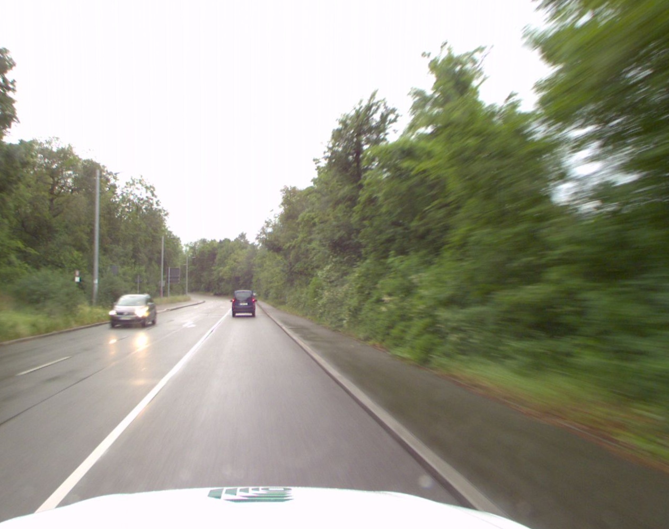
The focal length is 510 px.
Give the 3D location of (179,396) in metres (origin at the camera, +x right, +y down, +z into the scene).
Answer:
(-2.33, 1.93, 7.24)

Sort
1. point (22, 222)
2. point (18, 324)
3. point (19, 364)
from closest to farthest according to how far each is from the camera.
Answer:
point (19, 364), point (18, 324), point (22, 222)

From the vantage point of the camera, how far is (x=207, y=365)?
1063 cm

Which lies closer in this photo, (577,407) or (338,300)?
(577,407)

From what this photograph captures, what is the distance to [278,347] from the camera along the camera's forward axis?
14038 millimetres

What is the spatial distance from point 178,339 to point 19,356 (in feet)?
18.4

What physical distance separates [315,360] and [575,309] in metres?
5.07

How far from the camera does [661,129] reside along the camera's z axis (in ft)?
28.2

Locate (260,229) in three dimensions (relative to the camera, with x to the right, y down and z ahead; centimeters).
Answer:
(-836, -369, 5523)

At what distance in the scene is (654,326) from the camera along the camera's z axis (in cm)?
692

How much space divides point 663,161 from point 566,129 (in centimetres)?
277

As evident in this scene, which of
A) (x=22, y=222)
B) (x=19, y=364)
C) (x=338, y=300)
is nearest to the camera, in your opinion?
(x=19, y=364)

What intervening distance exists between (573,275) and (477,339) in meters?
1.76

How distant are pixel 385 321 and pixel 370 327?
1402 millimetres

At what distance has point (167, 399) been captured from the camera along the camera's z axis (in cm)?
700

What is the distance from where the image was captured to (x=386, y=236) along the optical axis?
17.1 metres

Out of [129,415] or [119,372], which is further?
[119,372]

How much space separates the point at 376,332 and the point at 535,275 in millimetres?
6536

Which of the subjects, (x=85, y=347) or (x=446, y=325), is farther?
(x=85, y=347)

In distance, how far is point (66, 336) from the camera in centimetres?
1721

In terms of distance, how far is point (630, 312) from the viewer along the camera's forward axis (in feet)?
22.1

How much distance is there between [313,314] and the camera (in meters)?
27.8

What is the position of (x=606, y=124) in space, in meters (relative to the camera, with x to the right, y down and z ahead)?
(2.76, -1.43, 6.10)
